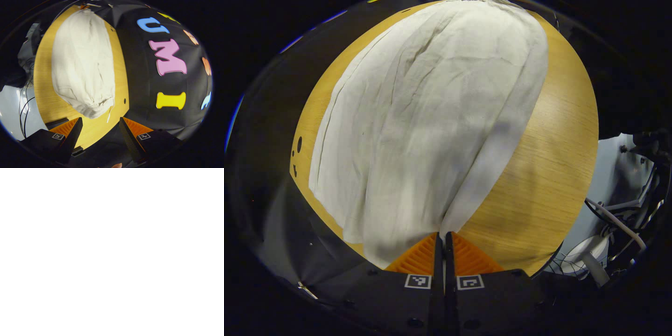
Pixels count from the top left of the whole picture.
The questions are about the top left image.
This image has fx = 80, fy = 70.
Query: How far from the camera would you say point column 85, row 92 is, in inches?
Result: About 7.7 inches
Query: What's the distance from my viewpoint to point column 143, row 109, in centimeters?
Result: About 68.9 centimeters
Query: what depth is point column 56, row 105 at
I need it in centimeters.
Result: About 13.4 centimeters
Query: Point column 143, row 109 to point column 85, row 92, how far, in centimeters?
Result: About 69.1 centimeters
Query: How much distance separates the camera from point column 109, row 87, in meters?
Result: About 0.355 meters
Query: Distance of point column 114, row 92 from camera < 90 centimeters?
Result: Yes
